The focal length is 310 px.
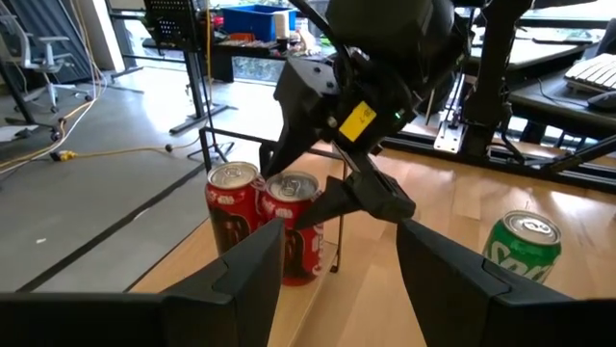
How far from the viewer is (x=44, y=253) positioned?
1609 millimetres

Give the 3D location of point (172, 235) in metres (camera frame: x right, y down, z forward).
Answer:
(-0.764, 0.325, 1.717)

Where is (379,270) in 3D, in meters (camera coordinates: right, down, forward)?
(0.097, 0.131, 0.437)

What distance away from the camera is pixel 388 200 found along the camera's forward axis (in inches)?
8.58

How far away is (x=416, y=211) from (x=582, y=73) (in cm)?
77.8

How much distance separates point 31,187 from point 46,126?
0.97 metres

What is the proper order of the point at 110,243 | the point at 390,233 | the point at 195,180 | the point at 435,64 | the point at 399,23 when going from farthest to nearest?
the point at 195,180, the point at 110,243, the point at 390,233, the point at 435,64, the point at 399,23

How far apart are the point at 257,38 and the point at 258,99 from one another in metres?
1.13

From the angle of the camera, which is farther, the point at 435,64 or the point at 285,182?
the point at 285,182

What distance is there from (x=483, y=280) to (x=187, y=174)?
237.4cm

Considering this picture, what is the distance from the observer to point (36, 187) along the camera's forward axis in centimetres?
213.5

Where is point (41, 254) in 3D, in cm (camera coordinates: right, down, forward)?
(-139.3, 40.3, 159.6)

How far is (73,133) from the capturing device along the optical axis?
287.9 cm

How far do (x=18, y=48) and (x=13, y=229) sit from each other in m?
2.30

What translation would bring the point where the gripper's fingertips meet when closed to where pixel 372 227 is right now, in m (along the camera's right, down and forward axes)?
(0.090, 0.064, 0.401)

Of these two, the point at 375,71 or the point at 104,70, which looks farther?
the point at 104,70

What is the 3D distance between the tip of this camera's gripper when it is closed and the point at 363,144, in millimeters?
154

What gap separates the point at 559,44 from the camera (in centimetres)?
107.0

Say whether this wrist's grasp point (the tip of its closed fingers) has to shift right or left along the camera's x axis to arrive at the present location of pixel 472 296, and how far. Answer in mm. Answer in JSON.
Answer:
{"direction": "right", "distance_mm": 23}

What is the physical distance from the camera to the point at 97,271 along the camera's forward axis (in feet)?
4.92

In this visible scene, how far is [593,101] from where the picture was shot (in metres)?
0.77

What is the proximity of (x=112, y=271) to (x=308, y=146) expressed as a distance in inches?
63.05

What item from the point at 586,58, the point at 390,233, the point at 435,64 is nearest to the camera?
the point at 435,64

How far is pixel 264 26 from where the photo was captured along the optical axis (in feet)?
7.71

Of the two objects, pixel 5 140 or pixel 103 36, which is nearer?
pixel 5 140

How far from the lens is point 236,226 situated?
32.2 cm

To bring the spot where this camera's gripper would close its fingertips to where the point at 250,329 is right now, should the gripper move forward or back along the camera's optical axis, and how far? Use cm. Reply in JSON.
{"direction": "back", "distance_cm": 4.3}
